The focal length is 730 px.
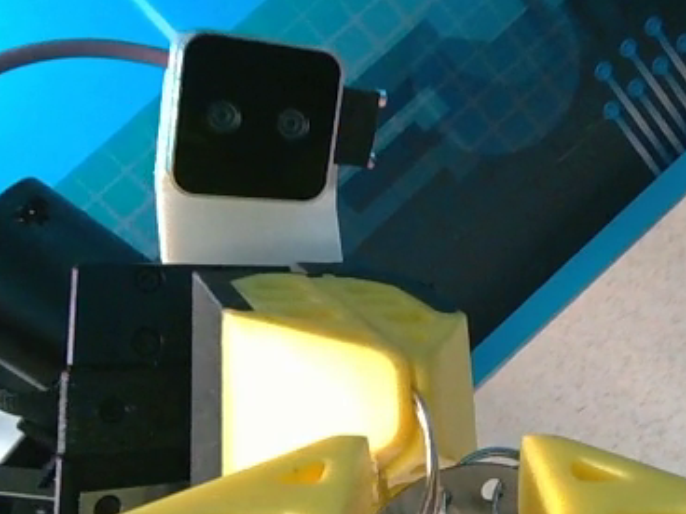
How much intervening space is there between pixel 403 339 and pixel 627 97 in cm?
71.1

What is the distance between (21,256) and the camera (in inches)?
9.53

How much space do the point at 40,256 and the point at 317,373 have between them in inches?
5.94

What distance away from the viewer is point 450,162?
74.3cm

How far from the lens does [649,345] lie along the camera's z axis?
0.58 metres

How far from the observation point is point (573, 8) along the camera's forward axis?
0.72 meters

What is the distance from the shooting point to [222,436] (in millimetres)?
135

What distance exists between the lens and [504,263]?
2.559ft

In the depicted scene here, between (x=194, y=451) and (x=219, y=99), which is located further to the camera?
(x=219, y=99)

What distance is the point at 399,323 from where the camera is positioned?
0.14 meters

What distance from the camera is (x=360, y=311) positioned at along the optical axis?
0.15 m

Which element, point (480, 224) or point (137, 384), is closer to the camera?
point (137, 384)

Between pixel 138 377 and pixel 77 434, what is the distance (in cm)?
1.8

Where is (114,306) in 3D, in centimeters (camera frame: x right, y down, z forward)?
(-5.3, 1.1, 18.0)

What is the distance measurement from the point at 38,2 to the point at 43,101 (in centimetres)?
8.6

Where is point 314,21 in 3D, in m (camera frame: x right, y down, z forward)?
(-0.027, -0.225, 0.690)

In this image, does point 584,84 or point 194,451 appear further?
point 584,84

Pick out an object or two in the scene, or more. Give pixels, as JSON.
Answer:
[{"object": "silvery rings", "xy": [481, 507]}]
